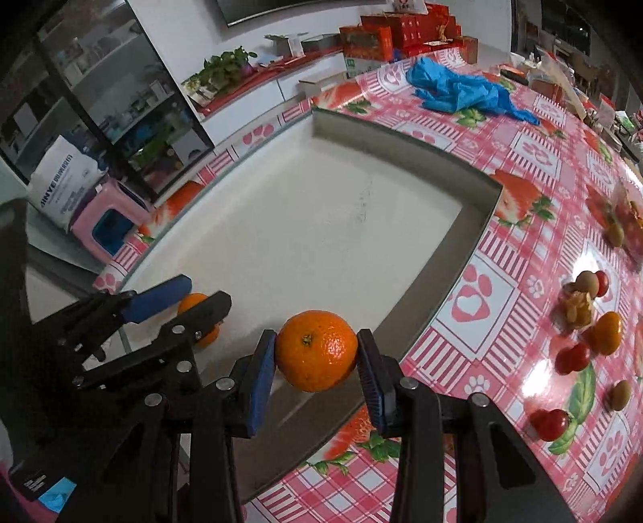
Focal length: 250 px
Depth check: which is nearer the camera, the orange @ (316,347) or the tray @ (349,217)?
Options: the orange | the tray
the orange
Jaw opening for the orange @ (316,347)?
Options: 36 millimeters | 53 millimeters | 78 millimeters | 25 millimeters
36 millimeters
